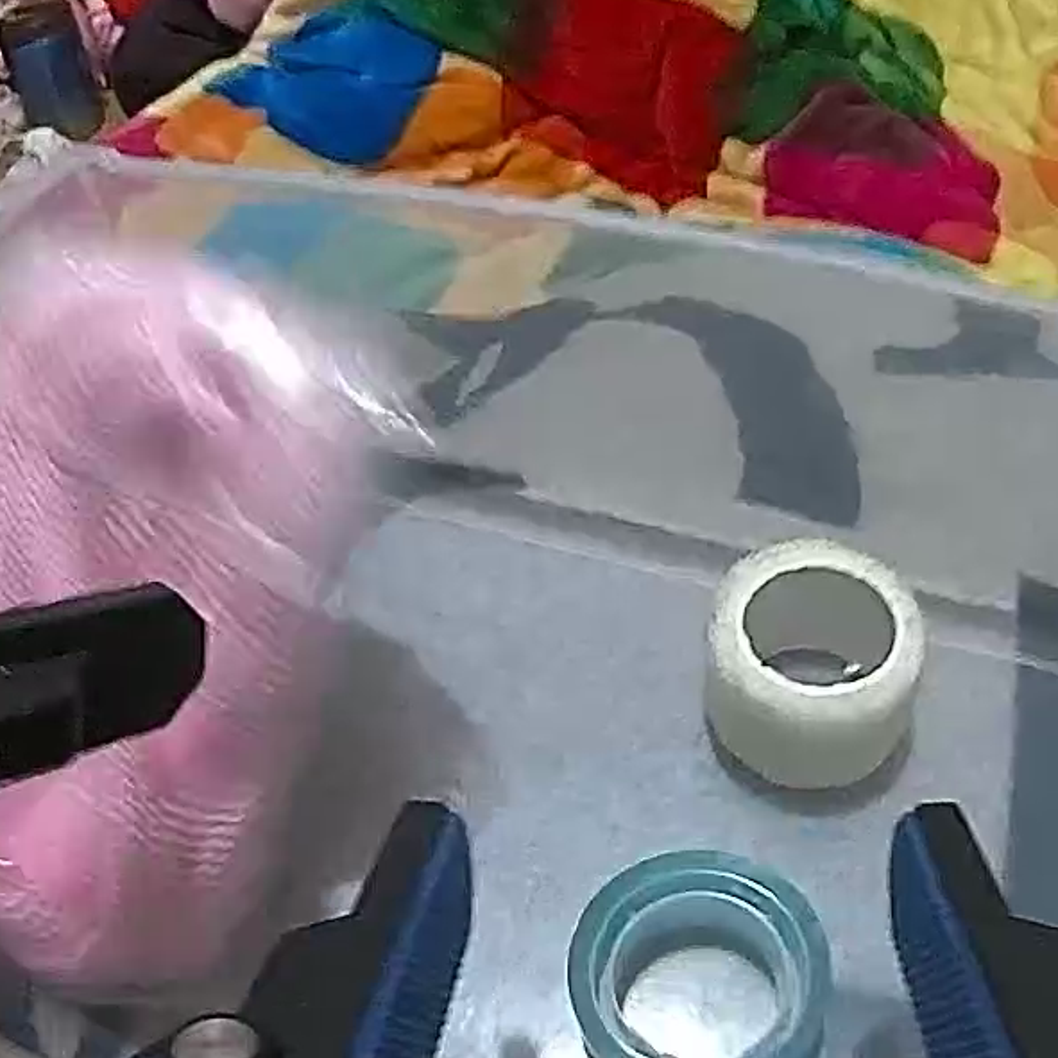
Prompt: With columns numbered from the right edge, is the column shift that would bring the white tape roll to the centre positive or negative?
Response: Positive

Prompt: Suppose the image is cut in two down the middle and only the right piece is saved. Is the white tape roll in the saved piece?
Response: Yes

